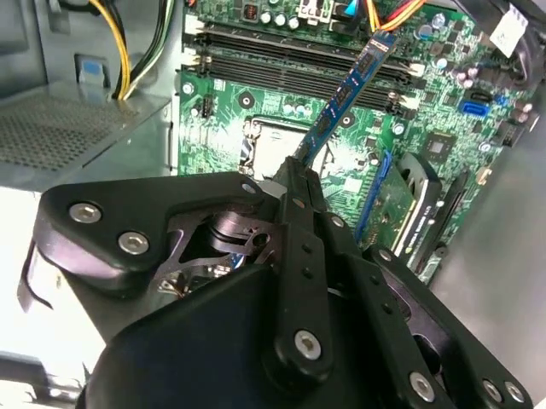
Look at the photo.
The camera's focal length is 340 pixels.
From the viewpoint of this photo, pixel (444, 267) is 0.304 m away.
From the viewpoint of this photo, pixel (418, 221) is 0.206 m away.
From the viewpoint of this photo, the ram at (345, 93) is 0.164 m away.
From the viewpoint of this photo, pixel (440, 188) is 0.198 m away.
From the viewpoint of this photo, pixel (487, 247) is 0.253 m away.
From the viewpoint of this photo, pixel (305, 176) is 0.160 m away.
